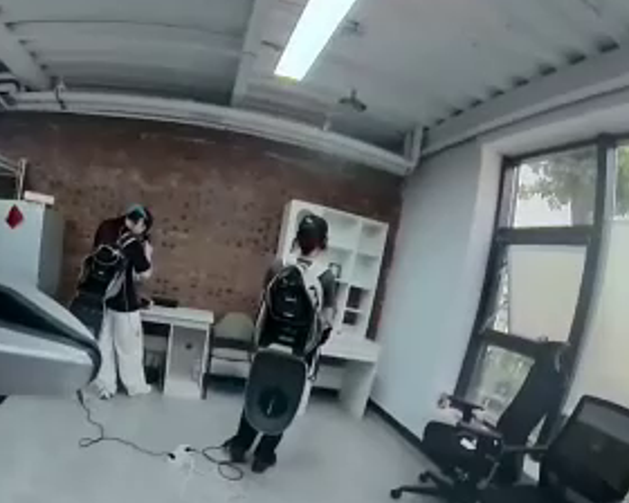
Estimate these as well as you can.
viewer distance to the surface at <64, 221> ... 283.3 centimetres
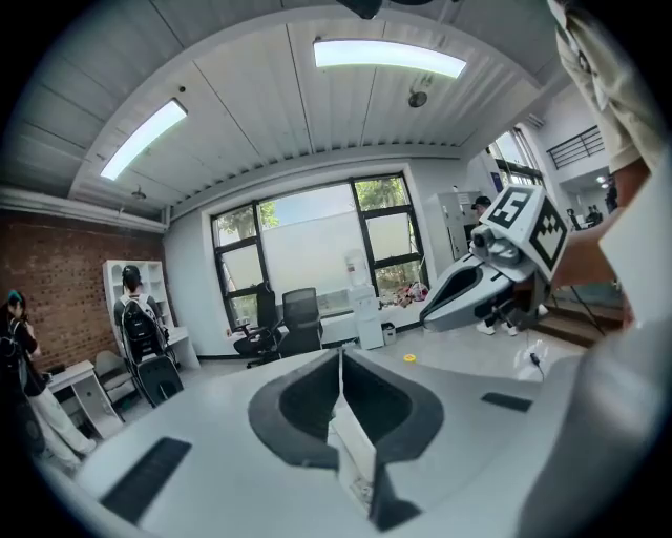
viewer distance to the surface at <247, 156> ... 171.5 centimetres
